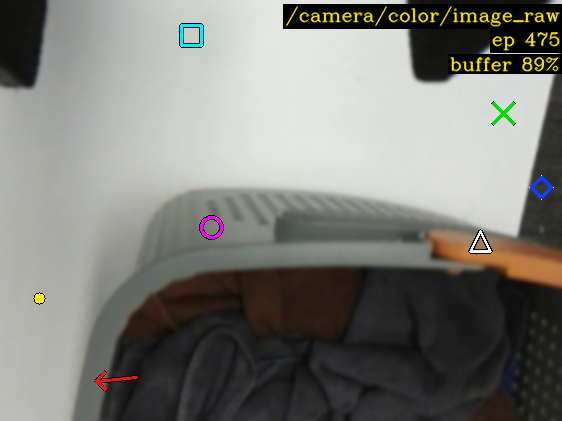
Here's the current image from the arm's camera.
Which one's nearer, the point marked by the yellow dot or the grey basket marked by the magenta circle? The grey basket marked by the magenta circle.
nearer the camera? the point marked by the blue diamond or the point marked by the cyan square The point marked by the cyan square.
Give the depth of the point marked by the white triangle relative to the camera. 261 millimetres.
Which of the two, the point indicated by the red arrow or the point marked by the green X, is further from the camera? The point marked by the green X.
